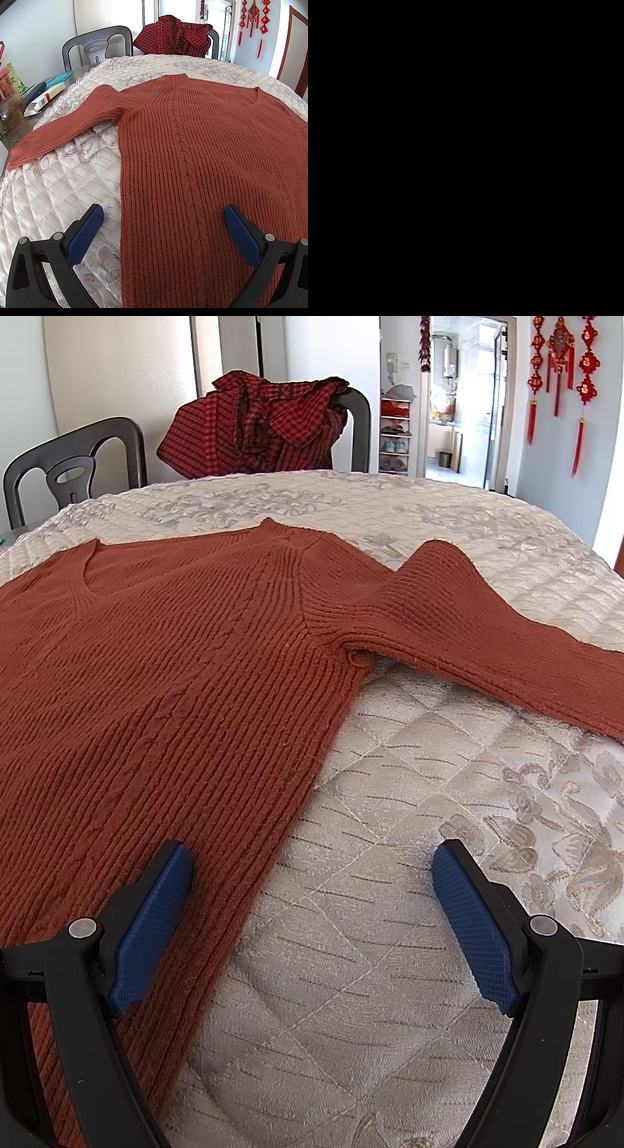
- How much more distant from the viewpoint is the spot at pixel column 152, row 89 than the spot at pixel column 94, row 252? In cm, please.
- 14.9 cm
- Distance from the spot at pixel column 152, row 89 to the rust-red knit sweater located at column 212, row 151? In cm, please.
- 16.0 cm
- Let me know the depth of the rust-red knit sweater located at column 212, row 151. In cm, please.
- 13.7 cm
